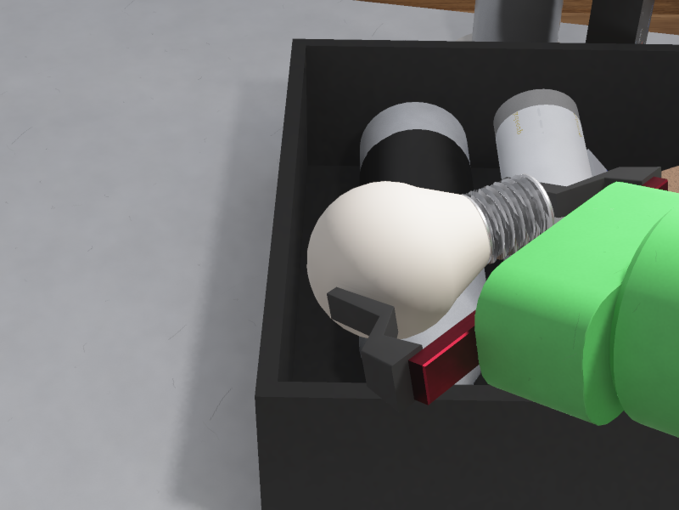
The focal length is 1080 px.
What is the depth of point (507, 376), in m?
0.295
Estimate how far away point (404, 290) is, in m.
0.329
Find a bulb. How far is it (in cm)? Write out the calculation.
Pixel: (421, 243)
Opposite edges: (378, 182), (466, 287)
Size in pixels = sqrt((466 - 378)^2 + (287 - 182)^2) = 137 px
Physical size: about 4.4 cm
Distance from the camera = focal length * physical size / size in pixels = 1080 * 4.4 / 137 = 34.7 cm
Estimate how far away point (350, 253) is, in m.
0.330
